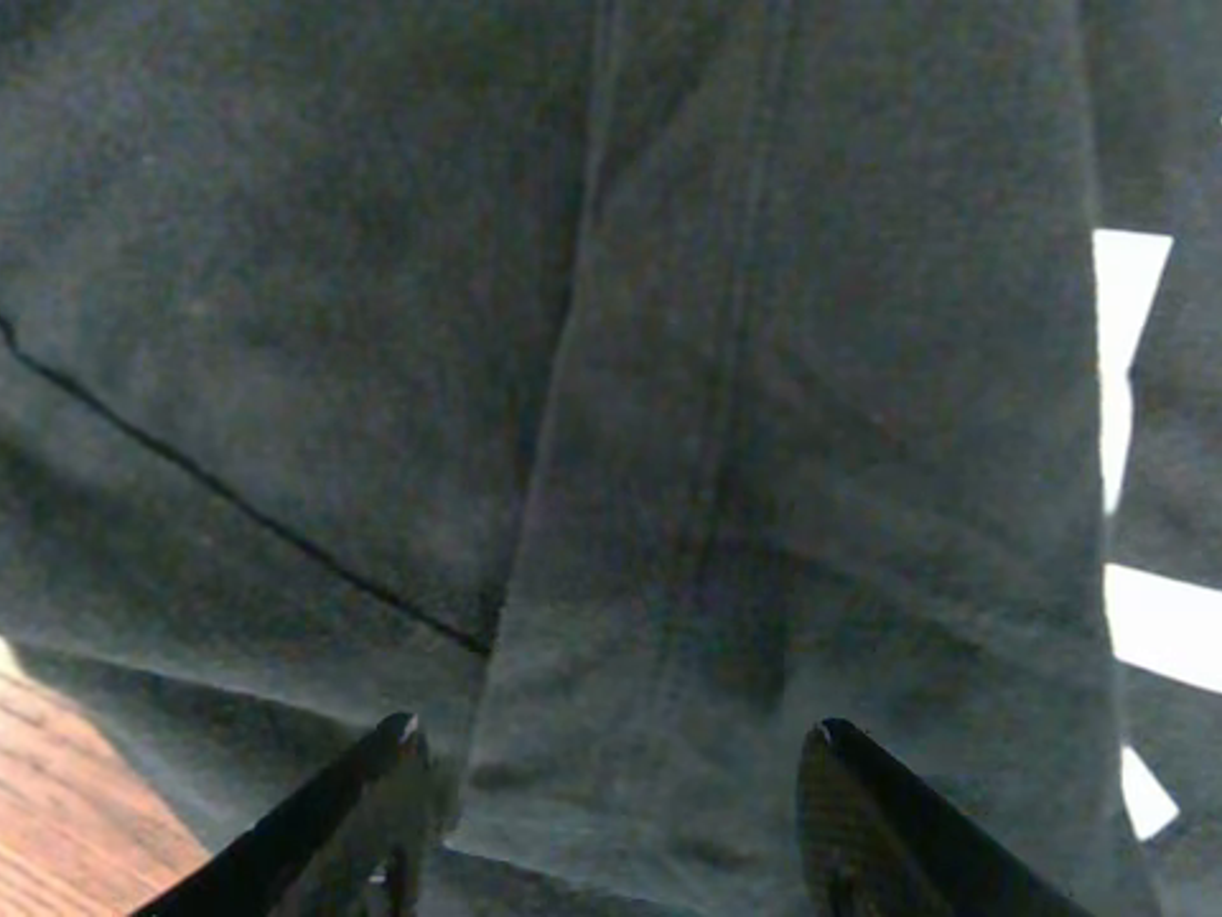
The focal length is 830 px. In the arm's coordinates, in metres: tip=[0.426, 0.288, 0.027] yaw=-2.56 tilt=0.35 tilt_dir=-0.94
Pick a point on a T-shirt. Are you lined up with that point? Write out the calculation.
T-shirt: at (316, 332)
Where the gripper would land: (616, 686)
Offset right in the picture ≈ -0.044 m
Offset up in the picture ≈ 0.050 m
Picture right, in the arm's axes = (cos(yaw), sin(yaw)) = (cos(-2.56), sin(-2.56)) = (-0.836, -0.549)
Picture up, in the arm's axes = (-sin(yaw), cos(yaw)) = (0.549, -0.836)
Move = offset right × picture right + offset up × picture up = -0.044 × (-0.836, -0.549) + 0.050 × (0.549, -0.836) = (0.064, -0.018) m
New position = tip + move = (0.426, 0.288) + (0.064, -0.018) = (0.490, 0.270) m
Length of the move = √(0.064² + (-0.018)²) = 0.066 m
Lined up (within 0.02 m)? 0.066 ≥ 0.02, so no
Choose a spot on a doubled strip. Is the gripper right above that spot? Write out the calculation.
Doubled strip: at (798, 510)
Where the gripper would land: (616, 686)
Offset right in the picture ≈ 0.026 m
Offset up in the picture ≈ 0.025 m
Picture right, in the arm's axes = (cos(yaw), sin(yaw)) = (cos(-2.56), sin(-2.56)) = (-0.836, -0.549)
Picture up, in the arm's axes = (-sin(yaw), cos(yaw)) = (0.549, -0.836)
Move = offset right × picture right + offset up × picture up = 0.026 × (-0.836, -0.549) + 0.025 × (0.549, -0.836) = (-0.008, -0.035) m
New position = tip + move = (0.426, 0.288) + (-0.008, -0.035) = (0.418, 0.253) m
Length of the move = √((-0.008)² + (-0.035)²) = 0.036 m
Lined up (within 0.02 m)? 0.036 ≥ 0.02, so no
